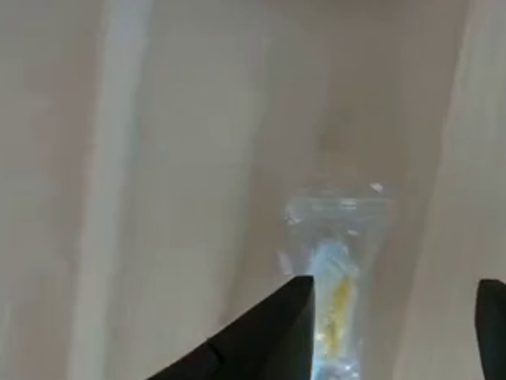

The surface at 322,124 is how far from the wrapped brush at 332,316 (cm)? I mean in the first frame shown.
5 cm

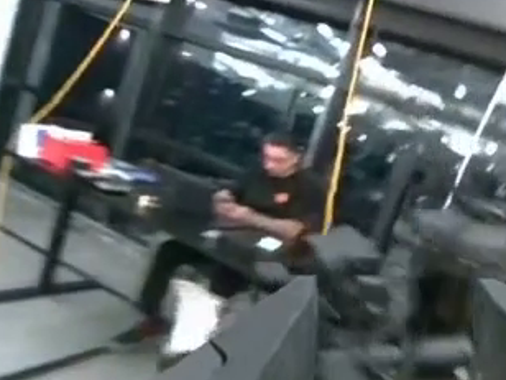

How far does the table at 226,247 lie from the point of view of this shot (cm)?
218 cm

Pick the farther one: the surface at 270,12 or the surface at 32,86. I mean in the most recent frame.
the surface at 32,86

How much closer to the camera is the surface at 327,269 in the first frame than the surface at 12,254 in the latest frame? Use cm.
333 cm

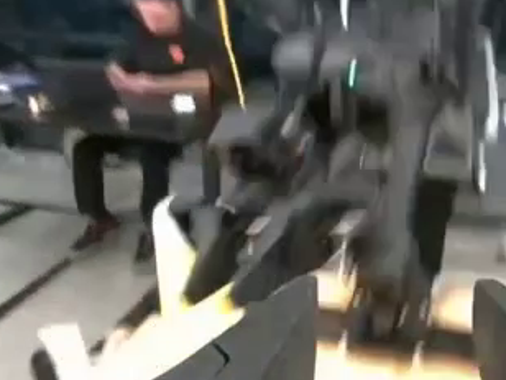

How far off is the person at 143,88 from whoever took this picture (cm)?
255 cm

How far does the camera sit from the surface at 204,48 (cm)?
275 cm

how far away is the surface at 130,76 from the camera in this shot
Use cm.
265 cm

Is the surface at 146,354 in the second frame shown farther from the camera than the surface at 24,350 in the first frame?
yes

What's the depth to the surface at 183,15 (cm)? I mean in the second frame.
421 cm

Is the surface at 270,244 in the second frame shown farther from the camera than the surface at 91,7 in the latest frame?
no

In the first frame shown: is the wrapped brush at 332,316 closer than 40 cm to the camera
yes

